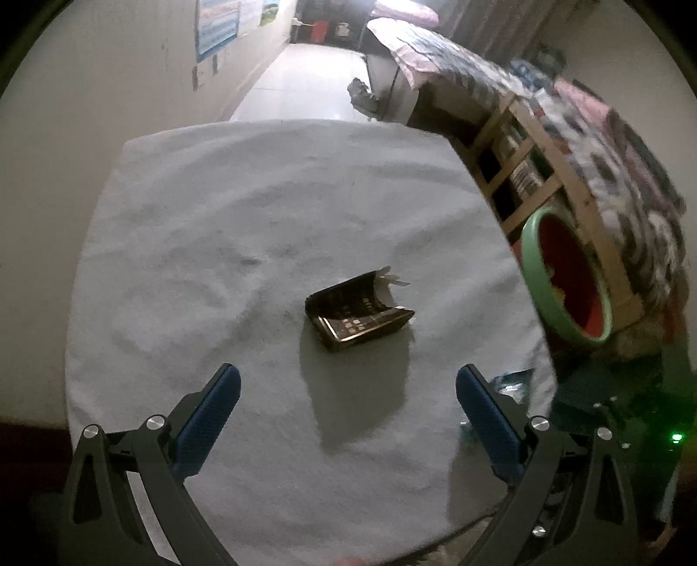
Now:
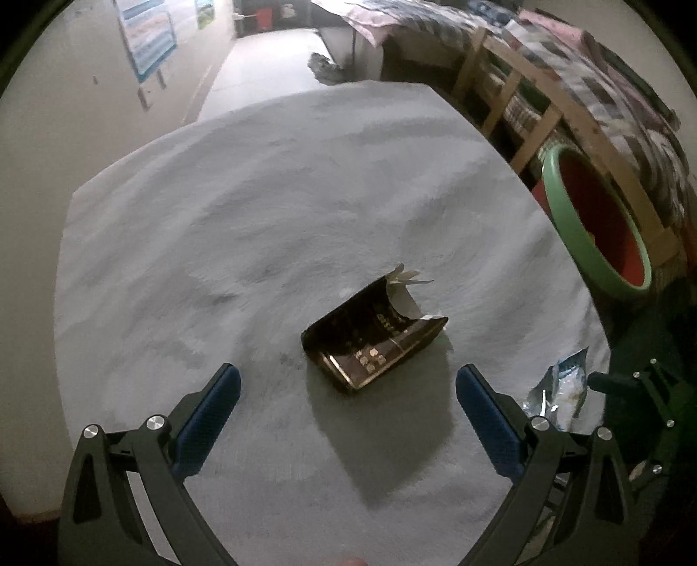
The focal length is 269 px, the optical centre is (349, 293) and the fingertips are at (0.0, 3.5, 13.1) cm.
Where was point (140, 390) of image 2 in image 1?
[159, 314]
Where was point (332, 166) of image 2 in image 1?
[352, 187]
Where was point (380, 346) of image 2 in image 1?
[362, 319]
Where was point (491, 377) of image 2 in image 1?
[441, 371]
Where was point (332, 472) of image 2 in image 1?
[302, 412]
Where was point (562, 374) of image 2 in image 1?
[503, 385]
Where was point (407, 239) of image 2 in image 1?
[396, 255]
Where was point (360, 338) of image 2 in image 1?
[348, 311]
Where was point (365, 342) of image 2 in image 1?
[351, 314]
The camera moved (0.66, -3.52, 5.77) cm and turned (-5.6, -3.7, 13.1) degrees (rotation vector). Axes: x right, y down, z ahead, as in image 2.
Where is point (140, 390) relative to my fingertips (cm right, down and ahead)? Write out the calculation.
In image 1: (159, 314)
Lens distortion: too large to triangulate
Estimated depth ≈ 14.1 cm
Right of the camera ≈ -15.2 cm
Down from the camera ≈ 7.0 cm
From the fingertips = (right, down, depth) - fingertips = (-15.2, 7.0, 14.1) - (0.0, 3.5, 13.1) = (-15.2, 3.5, 1.0) cm
Would the fingertips close on that exact spot? no
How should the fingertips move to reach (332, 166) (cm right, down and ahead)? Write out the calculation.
In image 1: (352, 187)
Lens distortion: too large to triangulate
Estimated depth ≈ 22.2 cm
Right of the camera ≈ -1.5 cm
Down from the camera ≈ -11.5 cm
From the fingertips = (right, down, depth) - fingertips = (-1.5, -11.5, 22.2) - (0.0, 3.5, 13.1) = (-1.5, -15.0, 9.1) cm
Would the fingertips close on that exact spot? no
